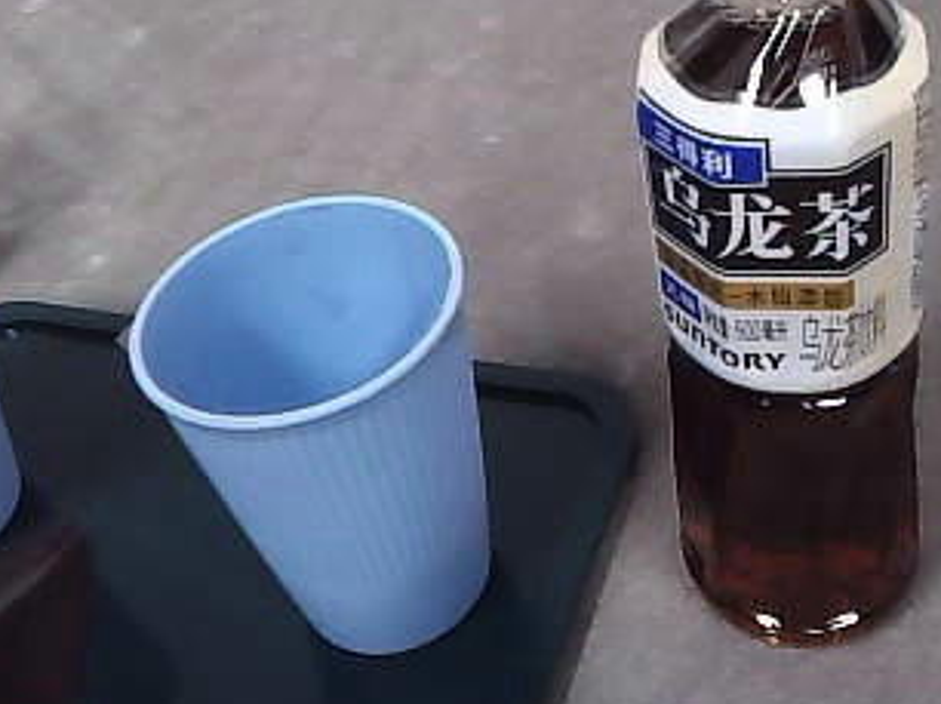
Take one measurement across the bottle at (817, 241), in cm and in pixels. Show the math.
Actual size ≈ 5.6 cm
Edge pixels: (656, 241), (921, 241)
Size in pixels = 921 − 656 = 265 px
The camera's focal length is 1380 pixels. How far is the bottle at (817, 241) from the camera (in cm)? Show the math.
Distance = focal length × actual size / size in pixels = 1380 × 5.6 / 265 = 29.2 cm
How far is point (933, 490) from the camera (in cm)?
40.2
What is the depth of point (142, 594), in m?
0.41
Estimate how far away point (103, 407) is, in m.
0.48
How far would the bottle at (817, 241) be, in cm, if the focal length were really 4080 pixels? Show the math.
Distance = focal length × actual size / size in pixels = 4080 × 5.6 / 265 = 86.2 cm
